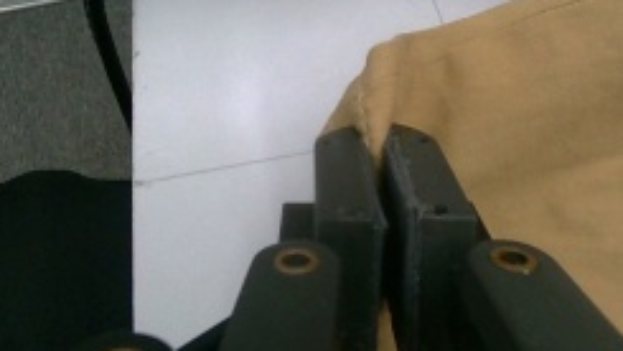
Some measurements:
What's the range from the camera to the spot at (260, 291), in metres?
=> 0.066 m.
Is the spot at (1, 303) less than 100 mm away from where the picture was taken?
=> No.
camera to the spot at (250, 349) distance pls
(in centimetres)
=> 5.7 cm.
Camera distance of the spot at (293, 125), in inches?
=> 6.8 in.
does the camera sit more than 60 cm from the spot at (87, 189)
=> No.
